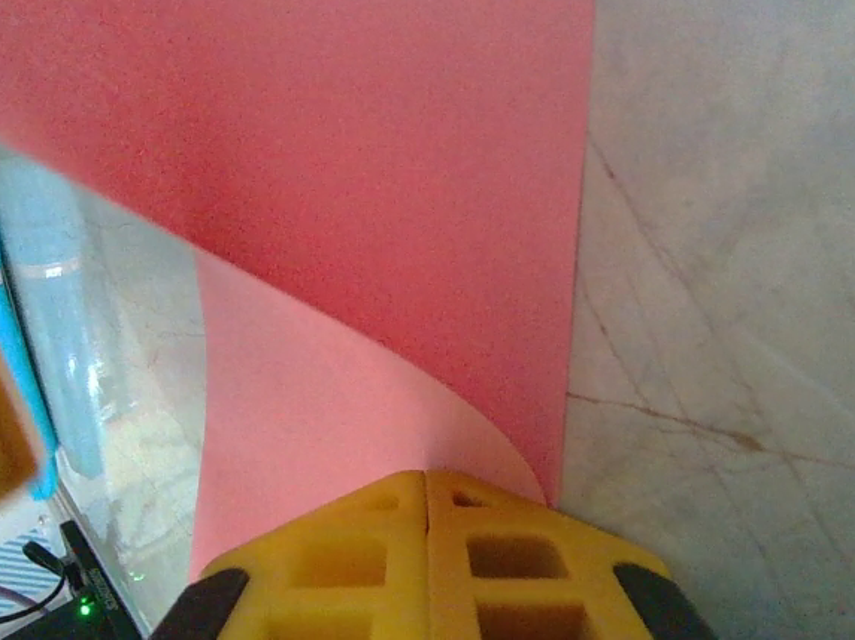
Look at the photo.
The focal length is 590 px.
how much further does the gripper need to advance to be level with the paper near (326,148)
around 0.4 inches
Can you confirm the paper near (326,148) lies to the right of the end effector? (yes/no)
no
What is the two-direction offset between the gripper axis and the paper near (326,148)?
0.6 inches left / 2.1 inches up
